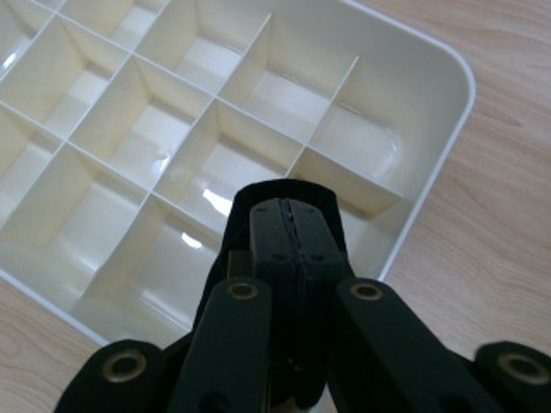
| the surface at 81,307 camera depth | 0.166 m |
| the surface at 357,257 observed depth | 0.233 m |
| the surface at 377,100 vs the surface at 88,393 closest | the surface at 88,393 |
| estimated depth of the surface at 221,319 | 0.062 m |
